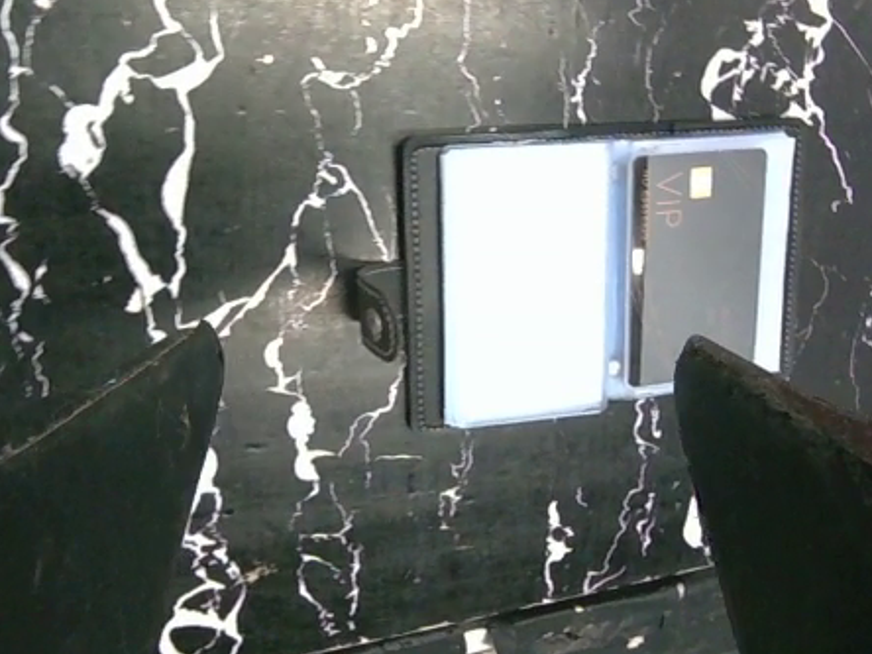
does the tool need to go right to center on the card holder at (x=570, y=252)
yep

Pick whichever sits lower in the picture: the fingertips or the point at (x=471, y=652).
the point at (x=471, y=652)

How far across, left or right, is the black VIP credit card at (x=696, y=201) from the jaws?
right: 87 mm

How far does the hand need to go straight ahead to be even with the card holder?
about 90 mm

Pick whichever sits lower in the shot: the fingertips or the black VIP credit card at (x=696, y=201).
the fingertips

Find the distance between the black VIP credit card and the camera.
about 274 mm

